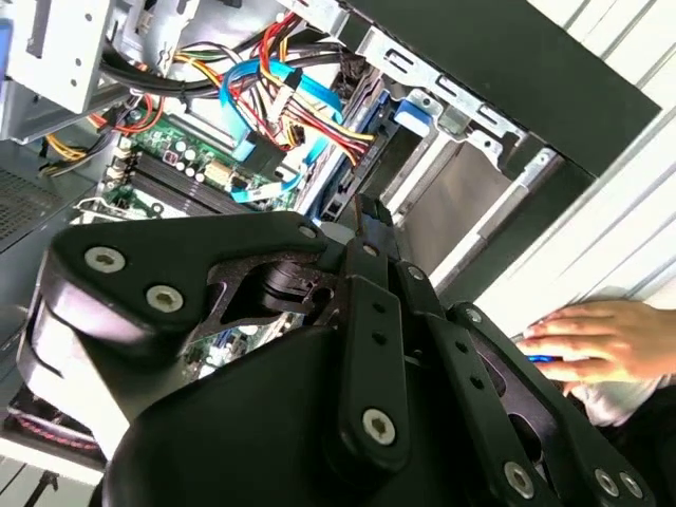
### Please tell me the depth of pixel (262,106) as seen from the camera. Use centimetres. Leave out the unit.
31.7

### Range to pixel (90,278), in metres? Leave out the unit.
0.067

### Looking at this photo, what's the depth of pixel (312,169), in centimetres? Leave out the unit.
30.0

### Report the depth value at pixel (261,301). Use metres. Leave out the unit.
0.110

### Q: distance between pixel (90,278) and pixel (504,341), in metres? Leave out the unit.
0.101

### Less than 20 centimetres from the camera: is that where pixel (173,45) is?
No

